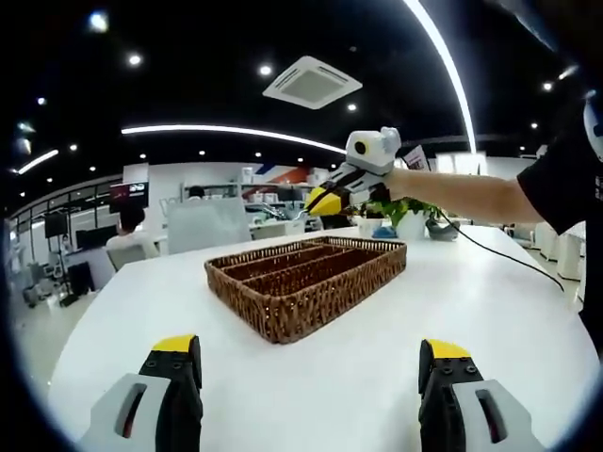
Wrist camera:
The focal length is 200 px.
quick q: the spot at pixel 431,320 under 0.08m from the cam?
No.
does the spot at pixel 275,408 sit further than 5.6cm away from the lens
Yes.
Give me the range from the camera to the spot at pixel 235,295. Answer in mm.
The depth is 230mm.
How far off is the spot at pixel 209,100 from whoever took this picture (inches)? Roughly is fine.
Approximately 79in.
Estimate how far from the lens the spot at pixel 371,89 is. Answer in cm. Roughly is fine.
Maybe 208cm.
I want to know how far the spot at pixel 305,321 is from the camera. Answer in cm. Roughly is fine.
19cm.
